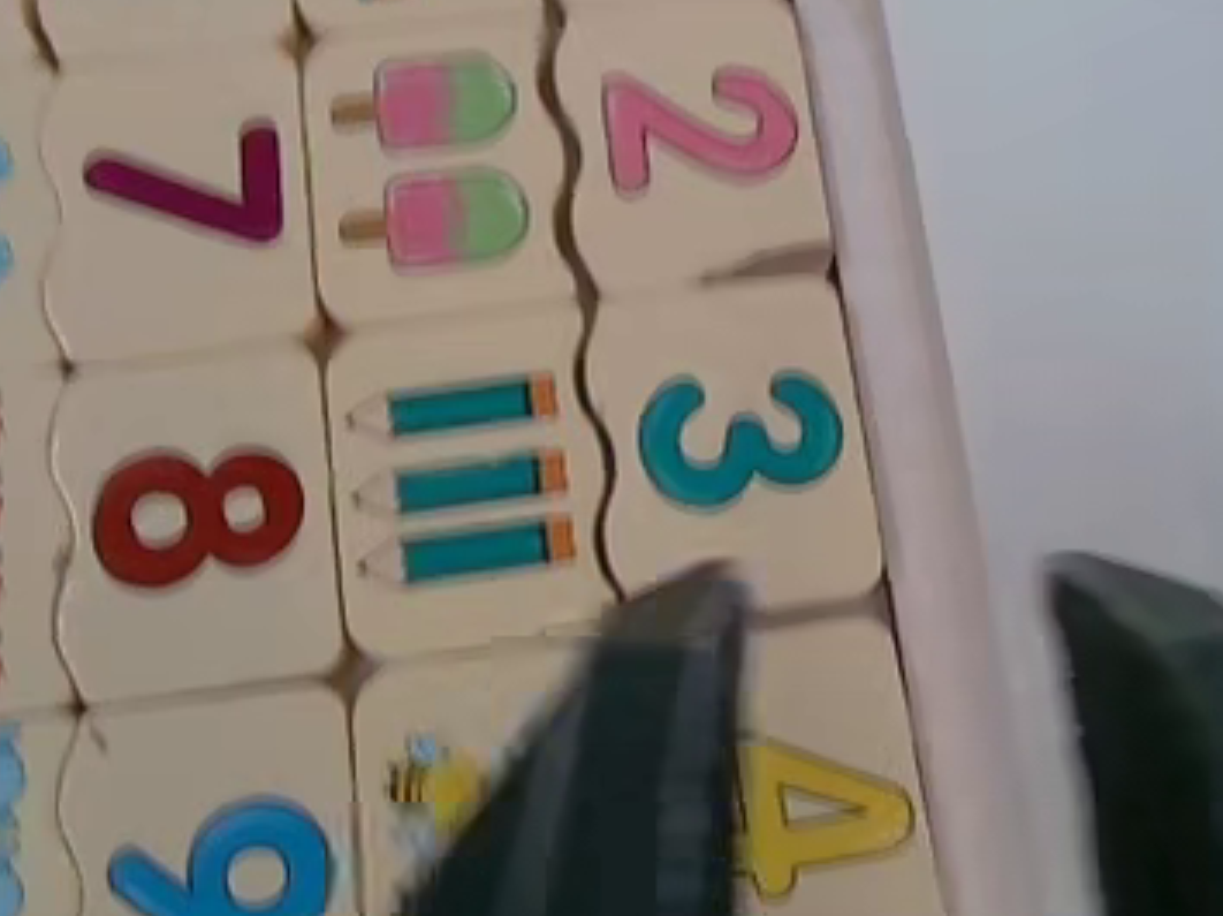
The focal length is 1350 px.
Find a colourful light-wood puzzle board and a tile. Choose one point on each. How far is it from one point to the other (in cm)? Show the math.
Colourful light-wood puzzle board: at (319, 292), depth ≈ 14.1 cm
Tile: at (188, 464), depth ≈ 13.7 cm
Offset across the image ≈ 2.2 cm
Depth offset = 14.1 - 13.7 = 0.4 cm
Distance = √(offset across the image² + depth offset²) = √(2.2² + 0.4²) = 2.2 cm
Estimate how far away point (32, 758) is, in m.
0.13
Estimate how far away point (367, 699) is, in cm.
13.2
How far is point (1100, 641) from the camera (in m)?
0.09
